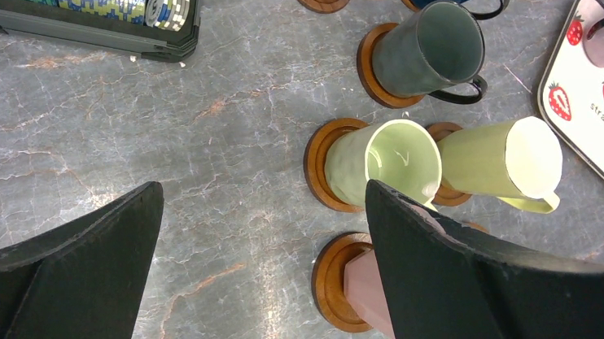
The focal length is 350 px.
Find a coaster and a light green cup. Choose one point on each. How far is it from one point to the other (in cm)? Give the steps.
Coaster: pixel (343, 125), depth ≈ 40.8 cm
Light green cup: pixel (387, 152), depth ≈ 38.7 cm
Gap in the image plane ≈ 5.3 cm
Depth gap = 40.8 - 38.7 = 2.1 cm
Distance = sqrt(gap in the image plane^2 + depth gap^2) = sqrt(5.3^2 + 2.1^2) = 5.7 cm
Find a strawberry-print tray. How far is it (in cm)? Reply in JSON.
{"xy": [571, 94], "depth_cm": 56.0}
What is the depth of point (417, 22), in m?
0.353
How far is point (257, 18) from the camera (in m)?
0.400
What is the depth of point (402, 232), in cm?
10.9
